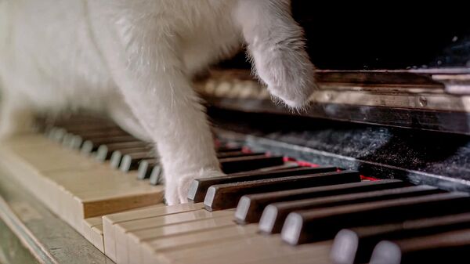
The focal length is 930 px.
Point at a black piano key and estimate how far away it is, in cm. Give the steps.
Position in the image: (286, 207)
Edges: (262, 217), (441, 190)
Span in the image = sqrt((441 - 262)^2 + (217 - 190)^2) = 181 px
Actual span: about 7.5 cm
Depth = focal length * actual span / span in the image = 930 * 7.5 / 181 = 38.5 cm
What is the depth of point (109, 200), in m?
0.471
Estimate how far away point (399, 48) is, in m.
0.425
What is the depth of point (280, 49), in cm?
44.1
